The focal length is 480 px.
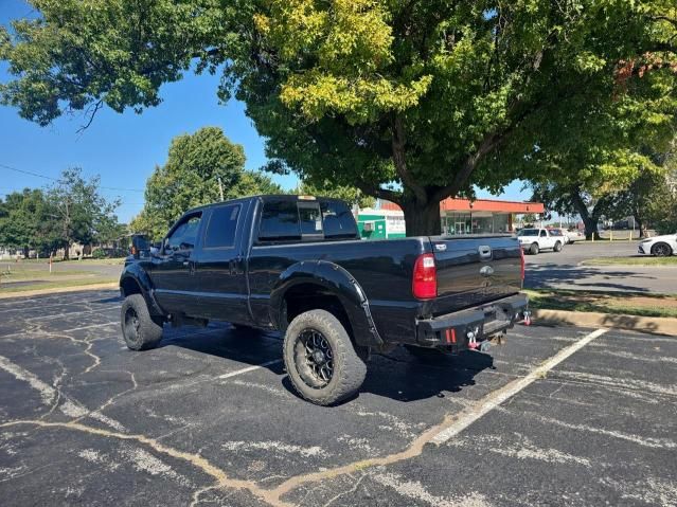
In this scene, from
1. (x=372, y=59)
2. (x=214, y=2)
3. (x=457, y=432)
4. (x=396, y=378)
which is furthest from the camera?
(x=214, y=2)

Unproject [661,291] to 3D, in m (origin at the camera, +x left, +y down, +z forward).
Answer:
(-7.58, 0.89, 11.29)

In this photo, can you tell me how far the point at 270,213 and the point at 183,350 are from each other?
9.54ft

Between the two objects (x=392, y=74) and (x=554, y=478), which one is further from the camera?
(x=392, y=74)

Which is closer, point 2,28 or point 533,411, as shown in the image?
point 533,411

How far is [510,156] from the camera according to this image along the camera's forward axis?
10.8 meters

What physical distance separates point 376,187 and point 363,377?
28.3 feet

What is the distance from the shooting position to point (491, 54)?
822 centimetres

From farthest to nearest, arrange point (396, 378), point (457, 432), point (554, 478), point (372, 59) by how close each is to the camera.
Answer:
point (372, 59) → point (396, 378) → point (457, 432) → point (554, 478)

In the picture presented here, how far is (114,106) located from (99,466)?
381 inches

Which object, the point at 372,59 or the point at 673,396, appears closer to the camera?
the point at 673,396

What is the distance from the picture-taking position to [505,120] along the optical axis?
9.18 m

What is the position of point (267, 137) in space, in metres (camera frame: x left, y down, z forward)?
(1.76, -2.89, 11.90)

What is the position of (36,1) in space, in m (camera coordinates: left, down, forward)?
(6.59, -5.51, 10.48)

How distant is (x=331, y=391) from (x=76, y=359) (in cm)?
440

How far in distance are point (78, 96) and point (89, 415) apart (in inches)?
370

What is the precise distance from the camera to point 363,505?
285 centimetres

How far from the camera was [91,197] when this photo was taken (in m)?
71.0

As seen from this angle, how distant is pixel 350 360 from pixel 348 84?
5.08 m

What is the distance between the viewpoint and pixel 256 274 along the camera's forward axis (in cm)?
514

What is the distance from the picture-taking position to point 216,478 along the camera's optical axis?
3.23m

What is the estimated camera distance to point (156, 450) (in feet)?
12.2

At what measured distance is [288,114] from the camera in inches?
386
